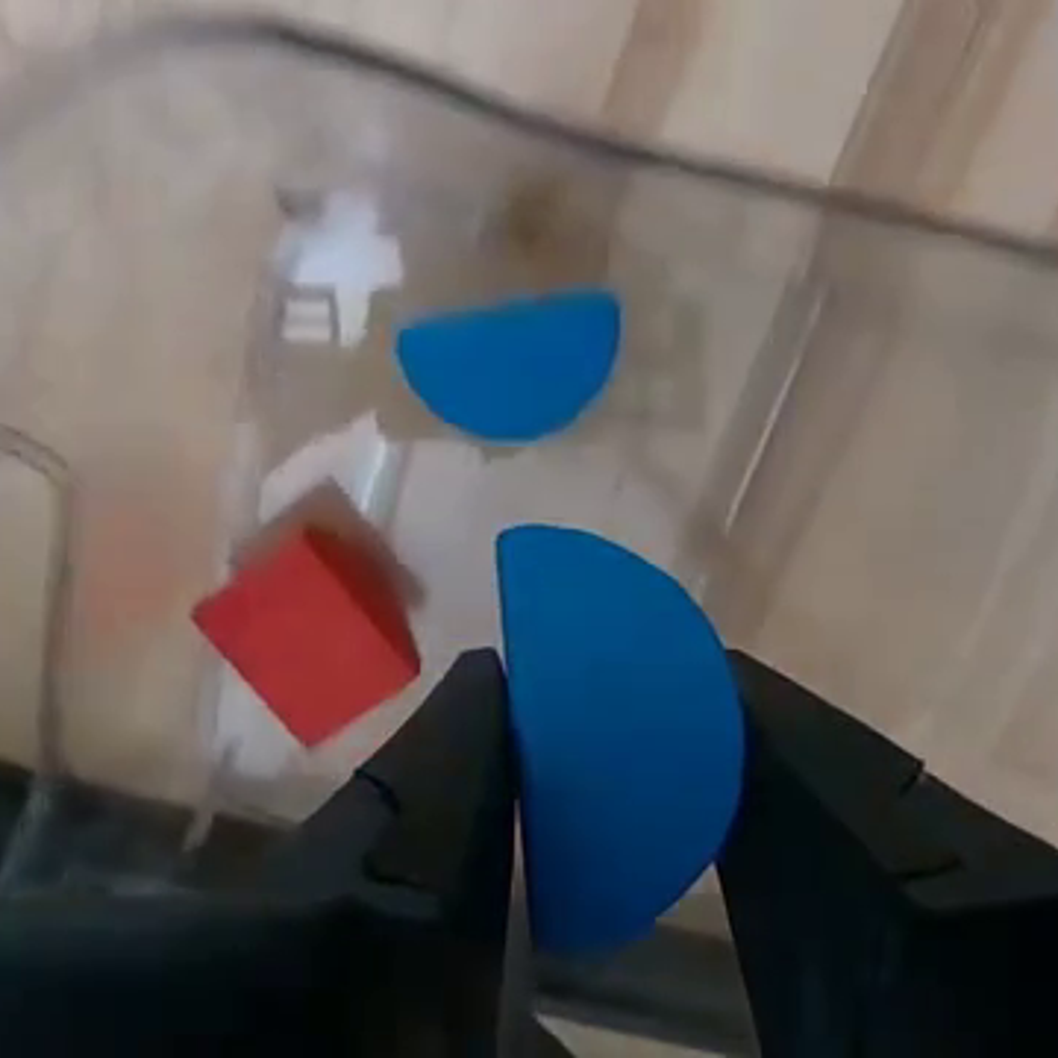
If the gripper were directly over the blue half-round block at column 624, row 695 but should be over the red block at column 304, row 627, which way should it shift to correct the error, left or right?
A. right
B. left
B
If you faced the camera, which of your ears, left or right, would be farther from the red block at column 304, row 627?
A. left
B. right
A
